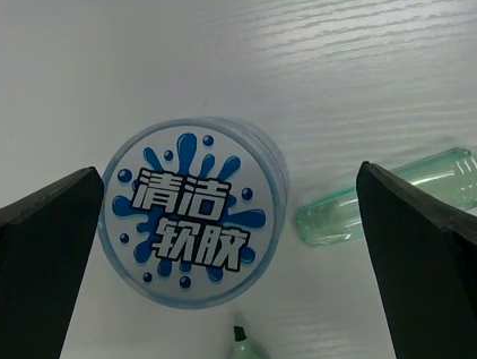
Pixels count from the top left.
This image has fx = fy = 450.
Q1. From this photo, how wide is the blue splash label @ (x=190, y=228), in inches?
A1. Something like 2 inches.

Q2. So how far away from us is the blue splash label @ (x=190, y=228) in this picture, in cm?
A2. Depth: 15 centimetres.

